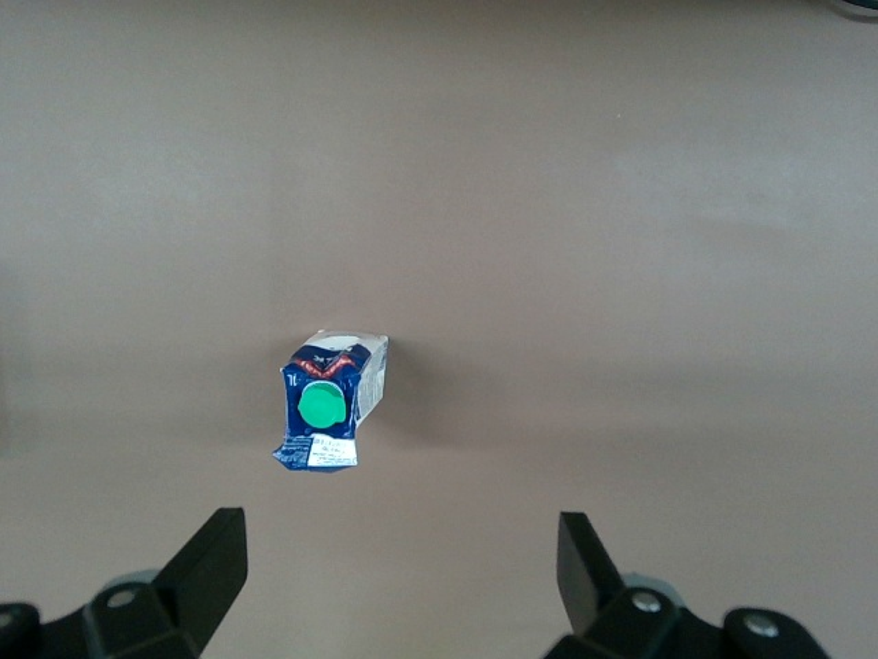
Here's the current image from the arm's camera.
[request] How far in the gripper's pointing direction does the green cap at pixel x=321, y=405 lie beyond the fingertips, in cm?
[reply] That'd be 21.8 cm.
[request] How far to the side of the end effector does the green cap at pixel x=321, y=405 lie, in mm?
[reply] Maybe 74 mm to the left.
